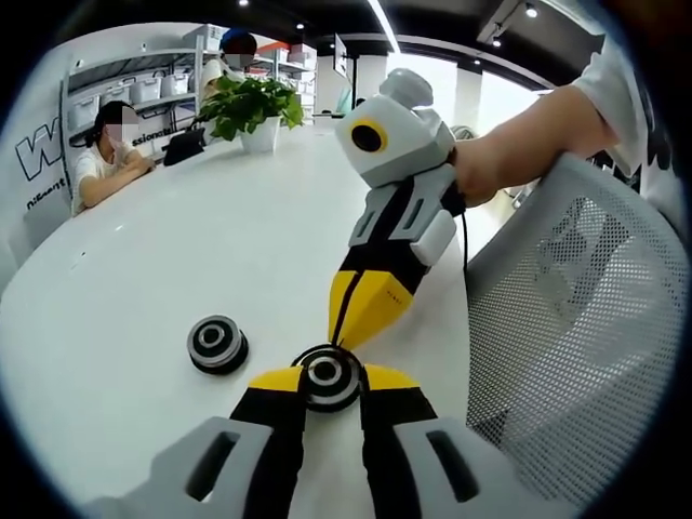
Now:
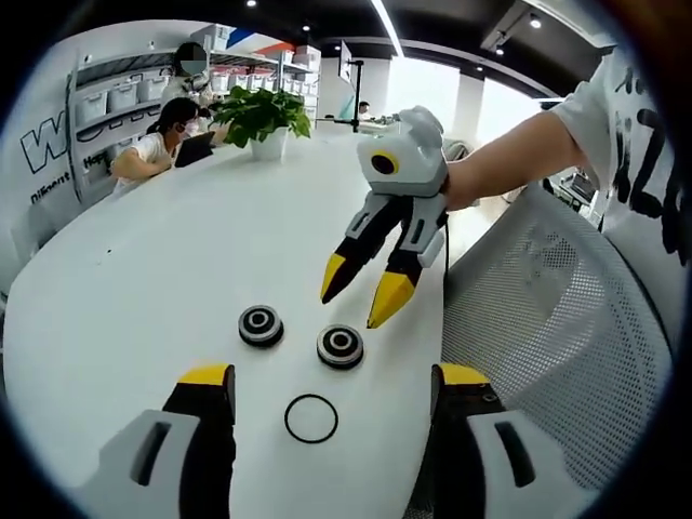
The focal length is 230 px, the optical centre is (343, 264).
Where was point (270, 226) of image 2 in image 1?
[250, 217]
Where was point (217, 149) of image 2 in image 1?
[208, 146]
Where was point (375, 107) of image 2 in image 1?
hidden
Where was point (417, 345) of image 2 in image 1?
[437, 368]
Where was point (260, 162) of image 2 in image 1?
[250, 155]
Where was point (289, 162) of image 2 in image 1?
[282, 155]
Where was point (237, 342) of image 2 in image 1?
[191, 364]
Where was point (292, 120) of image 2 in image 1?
[283, 109]
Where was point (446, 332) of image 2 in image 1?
[470, 344]
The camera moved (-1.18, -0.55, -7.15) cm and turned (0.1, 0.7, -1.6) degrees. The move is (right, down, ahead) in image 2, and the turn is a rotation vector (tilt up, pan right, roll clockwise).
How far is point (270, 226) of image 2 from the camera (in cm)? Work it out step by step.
Match in image 1: (250, 217)
Lens distortion: too large to triangulate
Depth ≈ 38.0 cm
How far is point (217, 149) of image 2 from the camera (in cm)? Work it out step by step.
Match in image 1: (208, 146)
Lens distortion: too large to triangulate
Depth ≈ 101.0 cm
